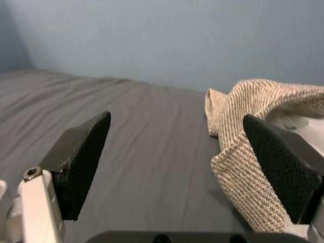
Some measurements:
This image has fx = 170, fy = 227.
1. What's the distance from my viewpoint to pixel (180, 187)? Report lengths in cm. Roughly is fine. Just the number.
32
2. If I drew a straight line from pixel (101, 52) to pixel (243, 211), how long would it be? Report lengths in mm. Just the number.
758
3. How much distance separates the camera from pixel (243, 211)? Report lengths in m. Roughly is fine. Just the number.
0.25
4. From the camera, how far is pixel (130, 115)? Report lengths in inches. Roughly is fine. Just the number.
19
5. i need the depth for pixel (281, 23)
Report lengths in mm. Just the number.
564
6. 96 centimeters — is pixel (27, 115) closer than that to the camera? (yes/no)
Yes.
